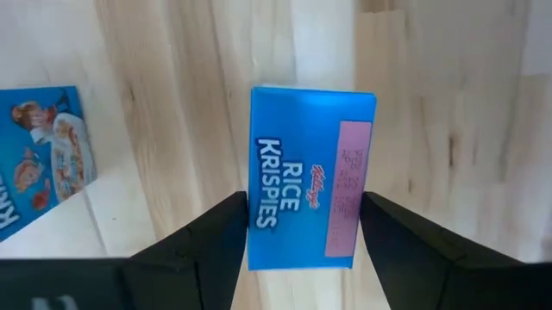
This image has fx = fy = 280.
- In this picture, how far from the camera is the blue cereal box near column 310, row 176?
- ~10.2 centimeters
- alignment move for the blue cereal box?
- 0.1 centimeters to the right and 1.3 centimeters up
